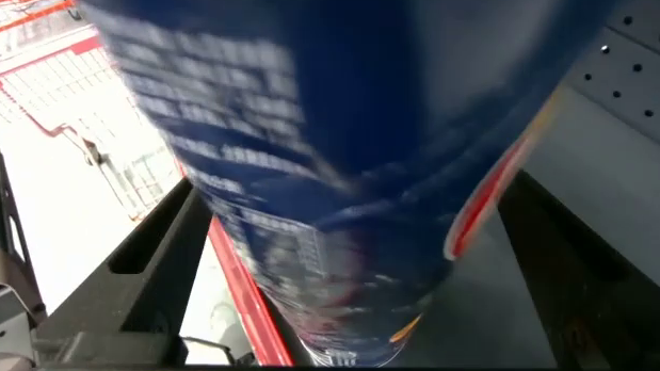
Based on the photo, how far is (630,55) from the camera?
9.79 inches

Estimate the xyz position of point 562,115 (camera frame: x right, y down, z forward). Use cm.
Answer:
(18.7, -5.6, 28.2)

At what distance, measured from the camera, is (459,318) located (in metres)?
0.196

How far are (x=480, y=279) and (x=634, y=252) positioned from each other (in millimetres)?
100

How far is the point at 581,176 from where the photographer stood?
0.248 meters

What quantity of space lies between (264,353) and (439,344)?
0.315ft

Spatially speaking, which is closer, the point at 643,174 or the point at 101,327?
the point at 101,327

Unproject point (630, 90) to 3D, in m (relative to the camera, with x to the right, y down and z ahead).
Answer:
(0.219, -0.070, 0.257)

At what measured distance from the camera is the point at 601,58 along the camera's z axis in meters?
0.265

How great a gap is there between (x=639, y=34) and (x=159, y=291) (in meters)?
0.322

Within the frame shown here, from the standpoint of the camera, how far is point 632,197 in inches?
9.32

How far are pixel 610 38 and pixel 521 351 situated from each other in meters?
0.230

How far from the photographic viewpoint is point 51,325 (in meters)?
0.065

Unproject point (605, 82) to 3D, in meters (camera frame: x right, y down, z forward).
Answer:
(0.211, -0.079, 0.270)

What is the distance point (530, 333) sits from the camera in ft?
0.627

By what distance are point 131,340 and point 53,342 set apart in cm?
1.3

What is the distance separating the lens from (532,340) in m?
0.189

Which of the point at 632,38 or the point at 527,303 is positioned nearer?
the point at 527,303

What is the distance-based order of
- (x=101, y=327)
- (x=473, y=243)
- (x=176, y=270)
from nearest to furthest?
(x=101, y=327) → (x=176, y=270) → (x=473, y=243)

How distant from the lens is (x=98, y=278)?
2.92 inches

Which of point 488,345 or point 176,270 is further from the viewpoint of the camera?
point 488,345

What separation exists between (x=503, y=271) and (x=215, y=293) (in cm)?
18.1

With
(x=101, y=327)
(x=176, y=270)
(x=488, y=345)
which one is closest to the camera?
(x=101, y=327)
